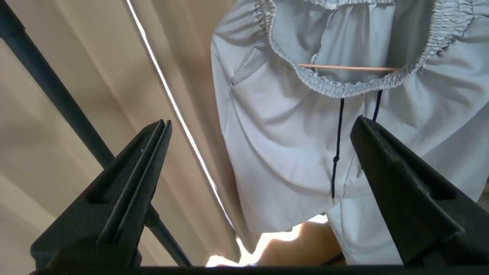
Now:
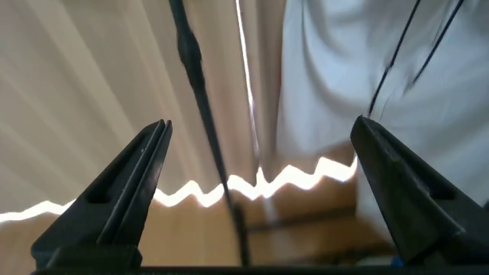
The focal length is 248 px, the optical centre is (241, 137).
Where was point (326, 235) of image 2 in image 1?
out of view
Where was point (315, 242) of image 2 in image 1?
out of view
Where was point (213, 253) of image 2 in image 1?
out of view
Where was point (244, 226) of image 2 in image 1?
out of view
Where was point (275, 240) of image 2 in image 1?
out of view
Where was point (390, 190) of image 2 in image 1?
on the gripper
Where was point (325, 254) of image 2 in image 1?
out of view
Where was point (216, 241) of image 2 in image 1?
out of view
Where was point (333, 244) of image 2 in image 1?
out of view
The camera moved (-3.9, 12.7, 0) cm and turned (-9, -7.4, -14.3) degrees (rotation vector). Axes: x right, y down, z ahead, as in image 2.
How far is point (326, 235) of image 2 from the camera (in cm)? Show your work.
In image 1: out of view, so can't triangulate
Depth ≈ 91.8 cm
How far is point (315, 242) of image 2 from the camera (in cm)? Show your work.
In image 1: out of view, so can't triangulate
Depth ≈ 90.6 cm
